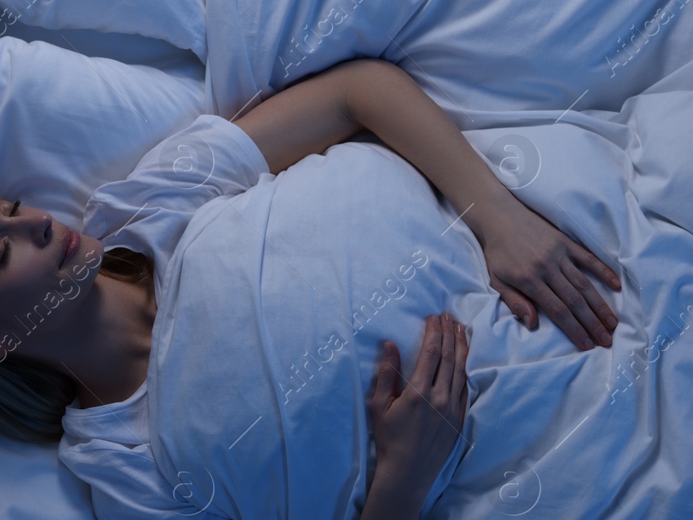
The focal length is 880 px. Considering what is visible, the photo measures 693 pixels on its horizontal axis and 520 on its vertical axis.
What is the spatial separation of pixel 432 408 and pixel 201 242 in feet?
1.32

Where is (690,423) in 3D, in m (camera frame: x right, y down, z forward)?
(0.42, 0.20, 1.05)

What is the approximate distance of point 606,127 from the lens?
1.29 metres

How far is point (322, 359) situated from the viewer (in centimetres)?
113

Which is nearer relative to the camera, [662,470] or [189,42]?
[662,470]

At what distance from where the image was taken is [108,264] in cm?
136

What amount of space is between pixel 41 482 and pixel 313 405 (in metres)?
0.41

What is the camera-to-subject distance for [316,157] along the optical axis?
1.32m

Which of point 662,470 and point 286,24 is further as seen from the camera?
point 286,24

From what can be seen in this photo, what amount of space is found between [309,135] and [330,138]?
3 cm

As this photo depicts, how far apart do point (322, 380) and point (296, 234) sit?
0.20 metres

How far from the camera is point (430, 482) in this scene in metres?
1.12

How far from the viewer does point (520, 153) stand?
1.28m

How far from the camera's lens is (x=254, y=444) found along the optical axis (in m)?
1.13

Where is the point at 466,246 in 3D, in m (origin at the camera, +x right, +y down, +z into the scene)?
(0.17, -0.02, 1.26)

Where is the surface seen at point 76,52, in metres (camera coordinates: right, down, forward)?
(-0.43, -0.32, 1.41)

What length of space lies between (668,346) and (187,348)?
63 cm

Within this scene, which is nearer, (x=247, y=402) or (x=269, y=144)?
(x=247, y=402)

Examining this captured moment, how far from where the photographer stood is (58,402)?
129cm

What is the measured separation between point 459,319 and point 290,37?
0.54 m

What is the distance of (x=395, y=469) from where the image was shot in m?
1.11
